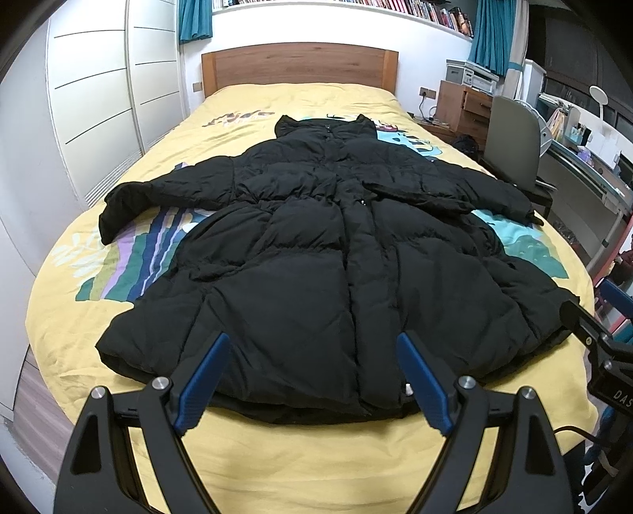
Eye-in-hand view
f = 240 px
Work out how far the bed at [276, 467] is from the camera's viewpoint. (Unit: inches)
About 6.4 inches
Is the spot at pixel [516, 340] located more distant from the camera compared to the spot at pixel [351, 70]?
No
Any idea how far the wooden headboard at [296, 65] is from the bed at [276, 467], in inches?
About 84.5 inches
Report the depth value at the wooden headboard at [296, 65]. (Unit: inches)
About 55.5 inches
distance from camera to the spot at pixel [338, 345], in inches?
About 8.0 inches
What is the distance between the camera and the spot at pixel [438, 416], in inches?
About 2.5 inches
